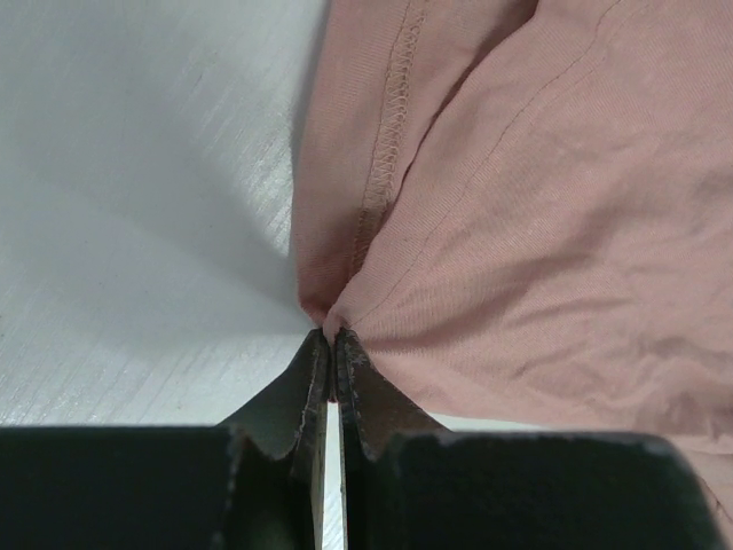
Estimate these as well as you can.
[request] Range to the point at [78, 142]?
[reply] That's 107 millimetres.
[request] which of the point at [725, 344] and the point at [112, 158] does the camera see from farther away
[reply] The point at [725, 344].
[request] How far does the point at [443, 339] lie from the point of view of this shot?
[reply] Its depth is about 165 millimetres.
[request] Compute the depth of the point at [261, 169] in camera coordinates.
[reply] Roughly 126 millimetres from the viewpoint.
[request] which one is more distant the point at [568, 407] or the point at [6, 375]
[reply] The point at [568, 407].
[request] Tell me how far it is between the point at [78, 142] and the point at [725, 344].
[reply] Estimated: 265 millimetres.
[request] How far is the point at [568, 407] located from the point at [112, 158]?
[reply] I get 187 millimetres.
